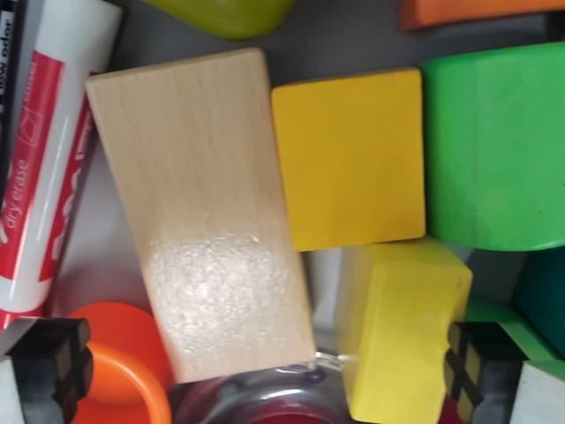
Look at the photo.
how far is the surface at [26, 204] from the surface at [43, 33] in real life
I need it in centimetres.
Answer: 5 cm
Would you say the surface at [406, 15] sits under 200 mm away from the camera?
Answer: yes
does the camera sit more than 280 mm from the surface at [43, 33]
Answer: no
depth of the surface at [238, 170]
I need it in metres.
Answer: 0.12 m
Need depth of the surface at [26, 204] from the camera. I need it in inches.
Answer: 5 in
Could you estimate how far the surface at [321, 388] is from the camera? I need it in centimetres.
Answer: 15 cm
